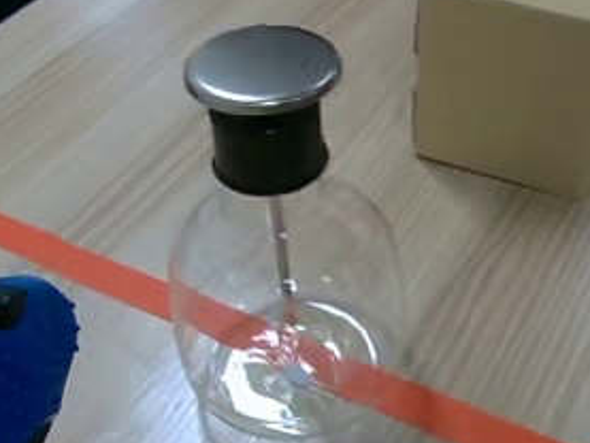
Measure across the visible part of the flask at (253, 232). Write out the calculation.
Actual size ≈ 7.9 cm
Endpoints: (179, 232), (390, 232)
Size in the image = 390 - 179 = 211 px
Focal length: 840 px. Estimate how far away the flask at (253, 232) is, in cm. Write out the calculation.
Depth = focal length * actual size / size in the image = 840 * 7.9 / 211 = 31.5 cm
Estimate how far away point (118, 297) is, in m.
0.405
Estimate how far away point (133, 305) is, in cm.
40.0
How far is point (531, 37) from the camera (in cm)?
38.5
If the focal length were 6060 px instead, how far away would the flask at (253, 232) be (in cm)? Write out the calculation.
Depth = focal length * actual size / size in the image = 6060 * 7.9 / 211 = 226.9 cm
